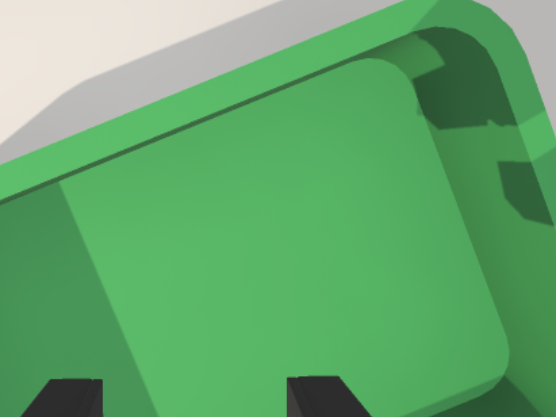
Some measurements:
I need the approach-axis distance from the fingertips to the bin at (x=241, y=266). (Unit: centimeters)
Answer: Approx. 10.5 centimeters.
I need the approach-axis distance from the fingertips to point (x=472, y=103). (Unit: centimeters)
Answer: Approx. 6.3 centimeters.
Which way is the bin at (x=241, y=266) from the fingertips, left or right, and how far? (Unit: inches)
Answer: 0.6 inches right.
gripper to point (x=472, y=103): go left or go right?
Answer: Right.
